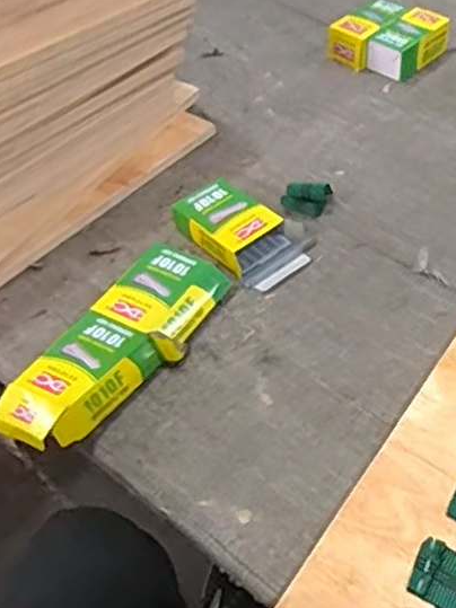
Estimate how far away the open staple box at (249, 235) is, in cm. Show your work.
Endpoints: (192, 193), (293, 275)
Real size ≈ 14.7 cm
Size in the image = √((293 - 192)² + (275 - 193)²) = 130 px
Focal length ≈ 710 px
Distance = focal length · real size / size in the image = 710 · 14.7 / 130 = 80.3 cm
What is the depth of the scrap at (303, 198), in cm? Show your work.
Endpoints: (280, 199), (332, 199)
Real size ≈ 6.2 cm
Size in the image = 332 - 280 = 52 px
Distance = focal length · real size / size in the image = 710 · 6.2 / 52 = 84.7 cm
